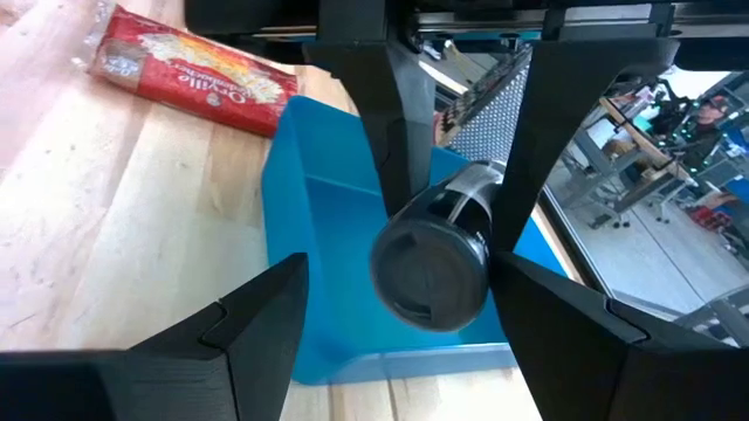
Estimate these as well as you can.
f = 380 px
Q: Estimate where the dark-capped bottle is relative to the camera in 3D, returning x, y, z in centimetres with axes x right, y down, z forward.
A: (1.6, 1.6, 10.2)
